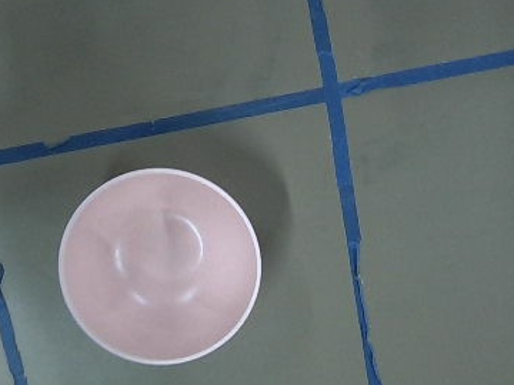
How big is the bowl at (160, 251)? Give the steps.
Actual span ≈ 13.4 cm
Edge pixels: (59, 266), (260, 266)
Span in pixels = 260 - 59 = 201 px
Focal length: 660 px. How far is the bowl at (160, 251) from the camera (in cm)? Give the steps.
Distance from the camera = focal length × actual span / span in pixels = 660 × 13.4 / 201 = 44.0 cm
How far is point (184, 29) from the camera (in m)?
0.457
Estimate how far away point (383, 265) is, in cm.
49.1
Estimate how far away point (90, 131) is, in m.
0.469
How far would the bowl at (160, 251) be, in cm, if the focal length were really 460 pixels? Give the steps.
Distance from the camera = focal length × actual span / span in pixels = 460 × 13.4 / 201 = 30.7 cm
